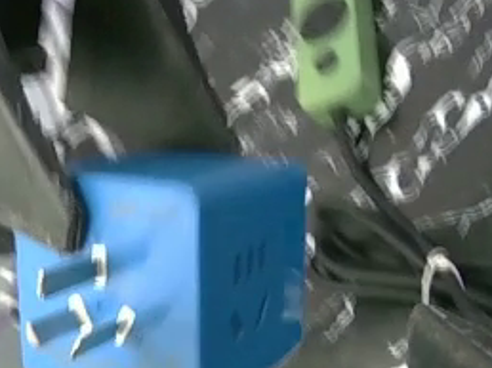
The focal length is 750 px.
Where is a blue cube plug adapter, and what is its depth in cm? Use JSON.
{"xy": [151, 323], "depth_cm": 17.9}
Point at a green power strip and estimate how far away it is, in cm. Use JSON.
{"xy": [338, 79], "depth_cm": 47.3}
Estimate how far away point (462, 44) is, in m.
0.46
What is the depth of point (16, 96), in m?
0.18
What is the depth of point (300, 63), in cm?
49.6
